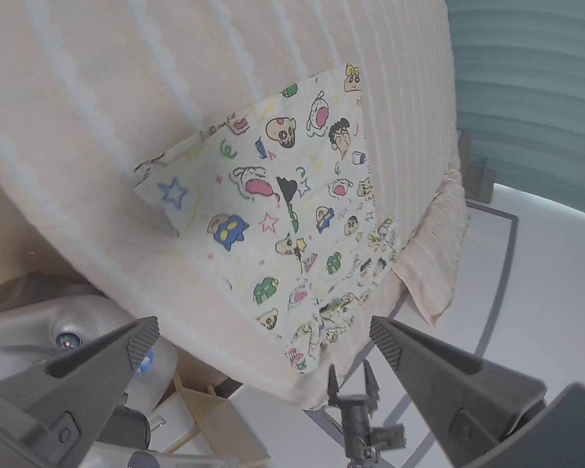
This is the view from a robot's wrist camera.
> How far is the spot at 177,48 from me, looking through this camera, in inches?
5.6
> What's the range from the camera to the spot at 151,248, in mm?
193
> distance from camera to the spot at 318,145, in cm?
29.3
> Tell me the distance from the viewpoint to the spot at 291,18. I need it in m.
0.200
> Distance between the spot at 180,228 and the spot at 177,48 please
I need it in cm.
16.6
